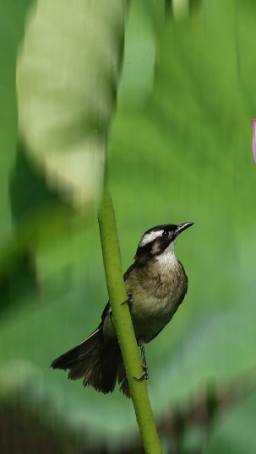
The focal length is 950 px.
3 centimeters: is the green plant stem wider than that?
No.
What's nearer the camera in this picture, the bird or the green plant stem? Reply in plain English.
It's the green plant stem.
